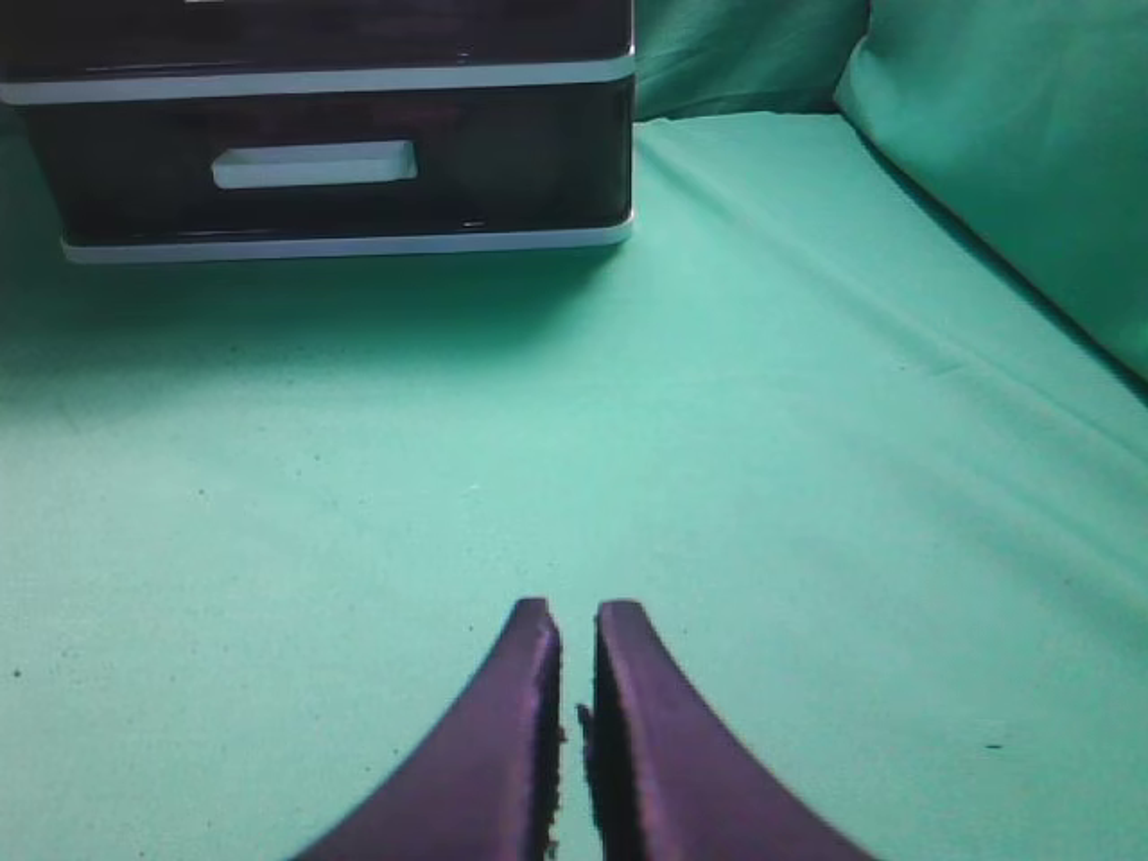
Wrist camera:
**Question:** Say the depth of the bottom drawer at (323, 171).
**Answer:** Maybe 43.9 cm.

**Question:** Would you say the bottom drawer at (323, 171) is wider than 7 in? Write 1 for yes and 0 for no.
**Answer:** 0

